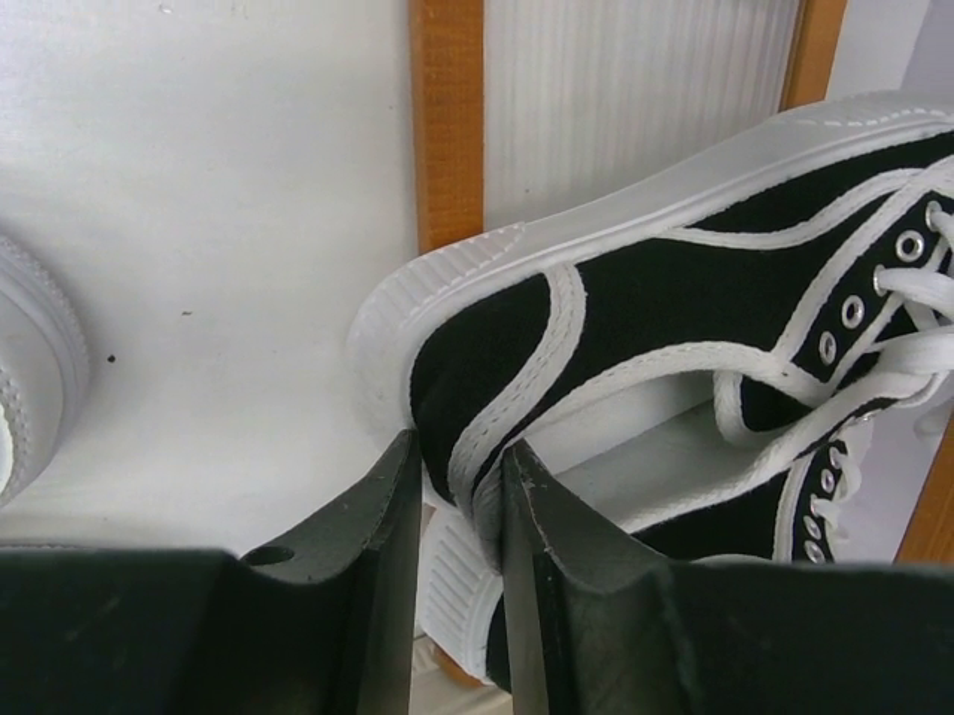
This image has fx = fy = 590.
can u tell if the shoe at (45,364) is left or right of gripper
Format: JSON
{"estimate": "left"}
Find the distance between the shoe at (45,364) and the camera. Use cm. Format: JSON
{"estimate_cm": 13.0}
